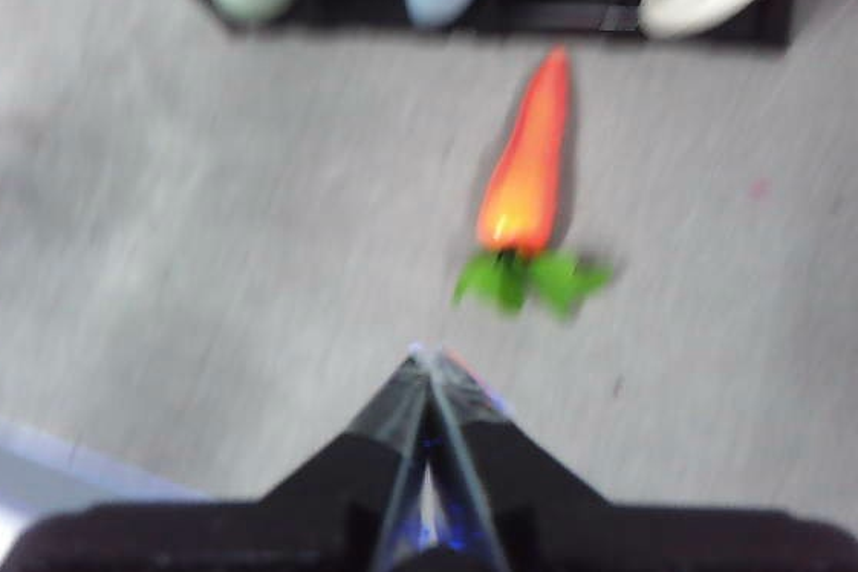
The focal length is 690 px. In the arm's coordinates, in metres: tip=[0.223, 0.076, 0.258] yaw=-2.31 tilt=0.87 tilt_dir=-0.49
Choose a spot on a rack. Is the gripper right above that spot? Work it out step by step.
Rack: pixel (571, 19)
Going straight down, the gripper lands at: (564, 500)
Gap right in the image ≈ 0.030 m
Gap up in the image ≈ 0.277 m
Image right, in the arm's axes = (cos(yaw), sin(yaw)) = (cos(-2.31), sin(-2.31)) = (-0.674, -0.739)
Image up, in the arm's axes = (-sin(yaw), cos(yaw)) = (0.739, -0.674)
Move = gap right · image right + gap up · image up = 0.030 · (-0.674, -0.739) + 0.277 · (0.739, -0.674) = (0.184, -0.209) m
New position = tip + move = (0.223, 0.076) + (0.184, -0.209) = (0.407, -0.133) m
Length of the move = √(0.184² + (-0.209)²) = 0.278 m
Lined up (within 0.02 m)? 0.278 ≥ 0.02, so no
